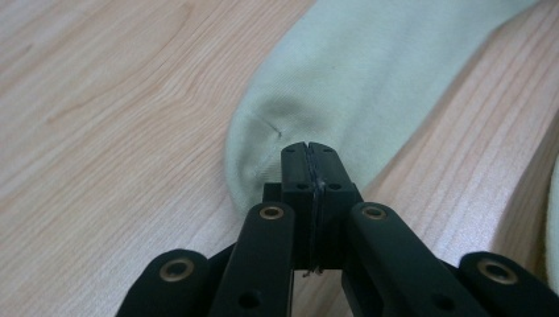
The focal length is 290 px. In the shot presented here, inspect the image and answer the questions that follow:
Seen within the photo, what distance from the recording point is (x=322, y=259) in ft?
0.255

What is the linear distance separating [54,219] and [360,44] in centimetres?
14.8

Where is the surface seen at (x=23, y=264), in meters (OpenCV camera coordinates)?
(-0.100, 0.041, 0.111)

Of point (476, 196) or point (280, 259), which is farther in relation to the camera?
point (476, 196)

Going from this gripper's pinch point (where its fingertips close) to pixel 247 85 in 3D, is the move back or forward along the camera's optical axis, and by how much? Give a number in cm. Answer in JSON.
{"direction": "forward", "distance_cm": 2.4}

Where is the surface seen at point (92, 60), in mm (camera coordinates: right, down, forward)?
(-103, -54, 156)

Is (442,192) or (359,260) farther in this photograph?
(442,192)

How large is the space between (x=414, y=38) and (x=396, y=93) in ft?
0.103

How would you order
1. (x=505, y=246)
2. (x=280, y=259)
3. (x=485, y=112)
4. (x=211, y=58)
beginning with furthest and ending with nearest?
(x=211, y=58)
(x=485, y=112)
(x=505, y=246)
(x=280, y=259)

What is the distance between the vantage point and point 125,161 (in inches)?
4.98

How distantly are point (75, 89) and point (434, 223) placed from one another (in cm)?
17.9

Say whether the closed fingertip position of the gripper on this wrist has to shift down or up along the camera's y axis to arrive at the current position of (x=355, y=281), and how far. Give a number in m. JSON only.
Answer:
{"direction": "down", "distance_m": 0.023}

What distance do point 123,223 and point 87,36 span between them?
12.0 centimetres

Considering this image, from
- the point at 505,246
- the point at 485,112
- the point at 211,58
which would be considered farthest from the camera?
the point at 211,58

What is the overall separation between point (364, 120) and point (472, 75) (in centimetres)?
6.4

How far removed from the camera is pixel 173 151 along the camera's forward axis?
0.126 meters

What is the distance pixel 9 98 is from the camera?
0.150 metres

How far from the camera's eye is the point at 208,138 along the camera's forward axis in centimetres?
12.7

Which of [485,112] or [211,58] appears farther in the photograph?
[211,58]

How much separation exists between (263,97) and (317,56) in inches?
1.21

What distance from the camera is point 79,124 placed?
0.138 meters

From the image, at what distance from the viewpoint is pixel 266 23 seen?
15.4 centimetres

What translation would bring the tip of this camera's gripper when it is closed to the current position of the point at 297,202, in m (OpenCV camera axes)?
(-0.005, 0.004, -0.038)

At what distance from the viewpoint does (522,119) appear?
0.382ft

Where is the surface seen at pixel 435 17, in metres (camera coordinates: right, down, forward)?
(0.069, -0.063, 0.126)

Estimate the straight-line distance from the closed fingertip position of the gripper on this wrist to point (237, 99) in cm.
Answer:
5.0

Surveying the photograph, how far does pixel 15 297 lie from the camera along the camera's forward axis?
106 millimetres
